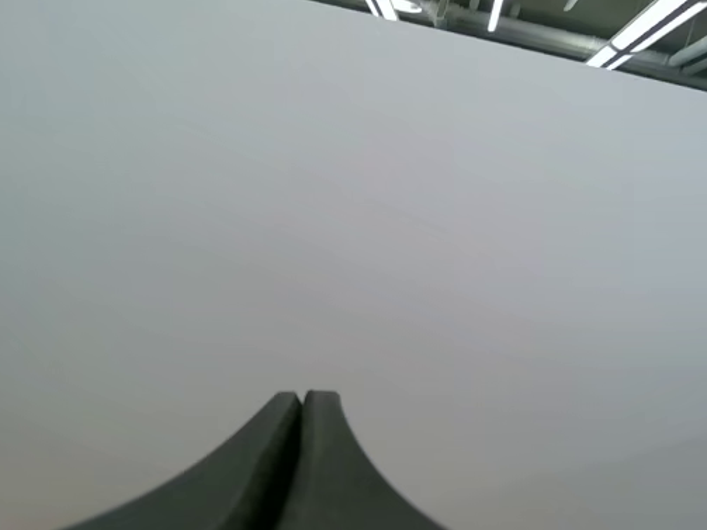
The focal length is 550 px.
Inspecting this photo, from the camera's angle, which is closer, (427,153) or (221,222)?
(427,153)

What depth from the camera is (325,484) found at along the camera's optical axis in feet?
0.245

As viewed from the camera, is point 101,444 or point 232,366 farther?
point 101,444

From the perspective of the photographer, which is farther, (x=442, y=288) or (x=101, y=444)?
(x=101, y=444)

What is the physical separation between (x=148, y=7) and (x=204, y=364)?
1.182 ft

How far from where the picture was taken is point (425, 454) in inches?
21.28

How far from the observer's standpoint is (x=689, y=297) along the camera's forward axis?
18.57 inches

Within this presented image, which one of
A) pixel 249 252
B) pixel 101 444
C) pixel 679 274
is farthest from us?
pixel 101 444

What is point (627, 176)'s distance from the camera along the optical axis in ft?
1.538

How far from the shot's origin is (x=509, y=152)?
1.590 ft

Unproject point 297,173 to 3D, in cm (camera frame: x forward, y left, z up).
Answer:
(52.4, 5.4, 8.8)

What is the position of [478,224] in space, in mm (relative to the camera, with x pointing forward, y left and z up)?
(498, -115, 37)

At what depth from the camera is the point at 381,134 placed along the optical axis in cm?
50.3

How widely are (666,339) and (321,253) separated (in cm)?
32.7

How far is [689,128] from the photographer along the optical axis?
0.456 m

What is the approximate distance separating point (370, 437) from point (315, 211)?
23.3cm

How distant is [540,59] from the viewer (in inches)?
18.59

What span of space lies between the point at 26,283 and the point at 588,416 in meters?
0.602

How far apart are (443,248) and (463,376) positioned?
125 mm

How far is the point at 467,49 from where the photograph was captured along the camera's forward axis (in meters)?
0.482

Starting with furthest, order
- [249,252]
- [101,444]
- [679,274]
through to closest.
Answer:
[101,444] > [249,252] > [679,274]

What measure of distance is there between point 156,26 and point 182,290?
26.2 cm

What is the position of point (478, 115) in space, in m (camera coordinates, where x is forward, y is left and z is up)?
(0.486, -0.112, 0.134)
